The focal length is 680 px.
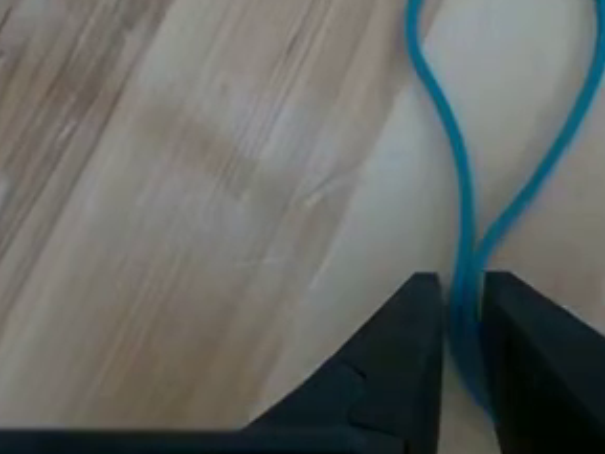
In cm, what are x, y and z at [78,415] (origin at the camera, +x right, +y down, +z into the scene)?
(-3.6, 3.1, 11.9)

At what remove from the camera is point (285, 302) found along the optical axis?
114 millimetres

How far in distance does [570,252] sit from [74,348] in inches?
3.28

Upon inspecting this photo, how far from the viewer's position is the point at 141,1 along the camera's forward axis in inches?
4.78

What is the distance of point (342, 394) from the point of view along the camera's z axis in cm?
6.8

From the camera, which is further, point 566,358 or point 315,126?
point 315,126

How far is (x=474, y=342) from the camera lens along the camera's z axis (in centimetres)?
10.9

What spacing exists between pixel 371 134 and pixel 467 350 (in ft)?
0.127

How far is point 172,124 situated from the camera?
0.119m

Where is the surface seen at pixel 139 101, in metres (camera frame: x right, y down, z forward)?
(-0.027, -0.022, 0.120)

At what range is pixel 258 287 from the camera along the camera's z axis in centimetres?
11.5

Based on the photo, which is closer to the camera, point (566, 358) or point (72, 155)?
point (566, 358)

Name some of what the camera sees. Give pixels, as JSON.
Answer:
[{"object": "blue band", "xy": [509, 76]}]

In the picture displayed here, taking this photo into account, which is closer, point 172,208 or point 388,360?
point 388,360

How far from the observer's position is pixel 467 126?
0.110 m

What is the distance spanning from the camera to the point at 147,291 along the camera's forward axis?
4.65 inches

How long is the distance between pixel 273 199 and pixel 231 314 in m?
0.020
